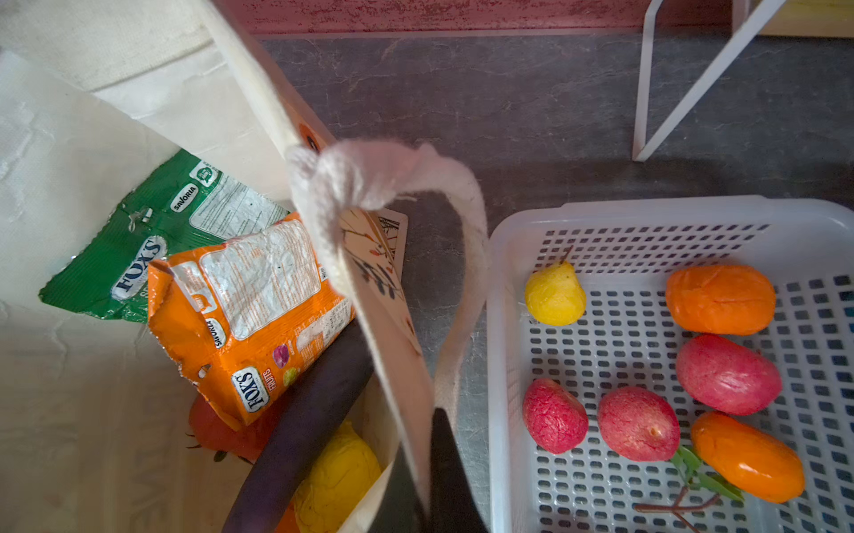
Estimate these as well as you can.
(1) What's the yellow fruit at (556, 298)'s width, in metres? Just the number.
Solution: 0.050
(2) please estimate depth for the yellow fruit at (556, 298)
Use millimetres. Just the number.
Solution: 272
